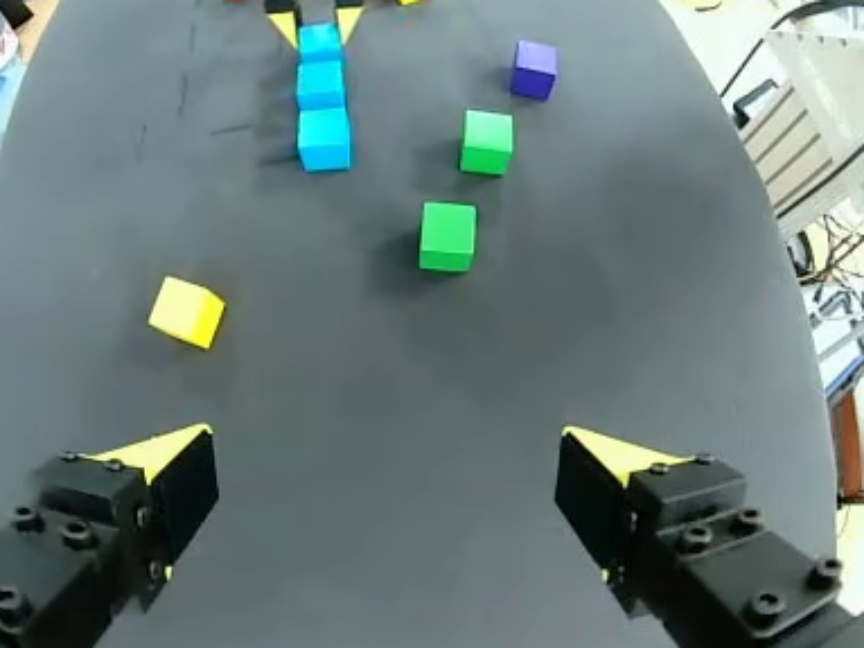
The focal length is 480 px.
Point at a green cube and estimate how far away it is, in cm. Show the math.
Location: (445, 244)
Edge pixels: (445, 269), (450, 204)
Apparent size = √((450 - 445)² + (269 - 204)²) = 65 px
Real size ≈ 3.7 cm
Depth = focal length × real size / apparent size = 480 × 3.7 / 65 = 27.3 cm
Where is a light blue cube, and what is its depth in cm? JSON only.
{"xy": [321, 80], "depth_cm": 30.7}
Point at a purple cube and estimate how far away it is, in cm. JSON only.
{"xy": [535, 59], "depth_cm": 30.9}
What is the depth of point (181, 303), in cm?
25.4
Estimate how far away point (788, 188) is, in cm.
50.7
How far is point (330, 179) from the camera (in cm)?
31.2
